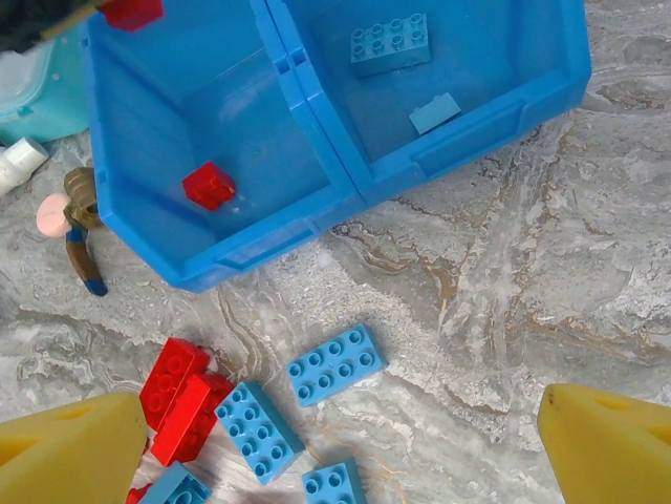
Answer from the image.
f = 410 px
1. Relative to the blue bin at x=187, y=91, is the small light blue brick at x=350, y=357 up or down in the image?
down
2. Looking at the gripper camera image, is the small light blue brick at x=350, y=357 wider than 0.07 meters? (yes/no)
No.
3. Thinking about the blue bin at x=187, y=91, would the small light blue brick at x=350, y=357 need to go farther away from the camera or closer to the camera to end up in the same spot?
farther
